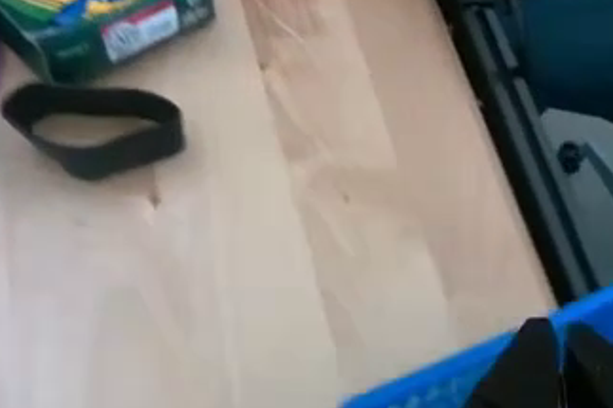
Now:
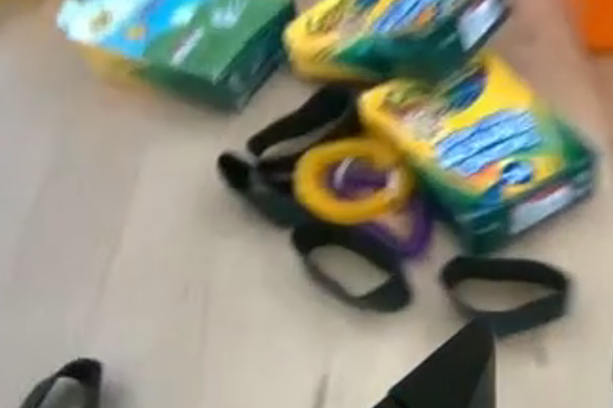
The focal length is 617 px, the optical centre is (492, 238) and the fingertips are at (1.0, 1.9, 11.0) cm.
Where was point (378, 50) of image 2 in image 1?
out of view
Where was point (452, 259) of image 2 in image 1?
[21, 86]
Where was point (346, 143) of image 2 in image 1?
out of view
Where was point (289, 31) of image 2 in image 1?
out of view
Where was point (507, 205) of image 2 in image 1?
[95, 25]
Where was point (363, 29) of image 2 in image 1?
out of view
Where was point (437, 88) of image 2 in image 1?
out of view
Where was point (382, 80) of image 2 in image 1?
out of view
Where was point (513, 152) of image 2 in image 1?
out of view
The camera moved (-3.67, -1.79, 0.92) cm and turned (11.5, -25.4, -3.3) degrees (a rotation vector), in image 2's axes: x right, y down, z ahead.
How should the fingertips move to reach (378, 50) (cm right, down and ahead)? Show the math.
Match in image 1: out of view, so can't triangulate
Depth ≈ 29.5 cm
Right of the camera = (x − centre x) × depth ÷ focal length = (378 − 492) × 29.5 ÷ 617 = -5.5 cm
Down from the camera = (y − centre y) × depth ÷ focal length = (50 − 238) × 29.5 ÷ 617 = -9.0 cm
Offset = (right, down, depth) − fingertips = (-5.5, -9.0, 29.5) − (1.0, 1.9, 11.0) = (-6.5, -10.9, 18.5) cm
Between the fingers? no
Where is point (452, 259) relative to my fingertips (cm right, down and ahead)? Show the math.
Match in image 1: (21, 86)
Lens distortion: small
Without the rotation = (21, 86) rotated by (-11.5, 25.4, 3.3) degrees = (372, 216)
Shift in x = 372 − 452 = -80 px
Pixels from centre = 372 − 492 = -120 px
Depth = (focal length × move right − pixels from centre × move ahead) ÷ shift = (617 × (-3.67) − (-120) × 0.92) ÷ (-80) = (-2264.39 − (-110.4)) ÷ (-80) = -2153.99 ÷ (-80) = 26.9 cm
Right of the camera = (x − centre x) × depth ÷ focal length = (452 − 492) × 26.9 ÷ 617 = -1.7 cm
Down from the camera = (y − centre y) × depth ÷ focal length = (259 − 238) × 26.9 ÷ 617 = 0.9 cm
Offset = (right, down, depth) − fingertips = (-1.7, 0.9, 26.9) − (1.0, 1.9, 11.0) = (-2.7, -1.0, 15.9) cm
Between the fingers? no
